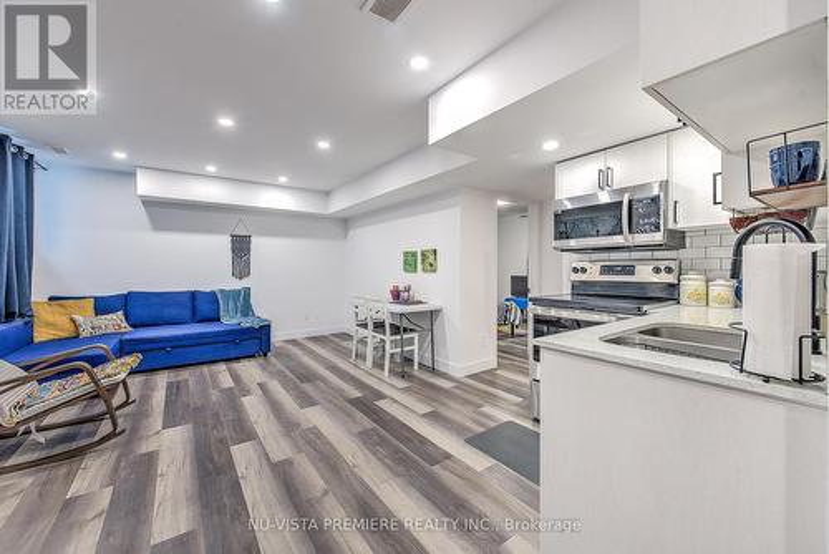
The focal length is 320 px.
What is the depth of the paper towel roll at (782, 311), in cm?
80.0
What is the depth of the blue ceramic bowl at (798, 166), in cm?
111.3
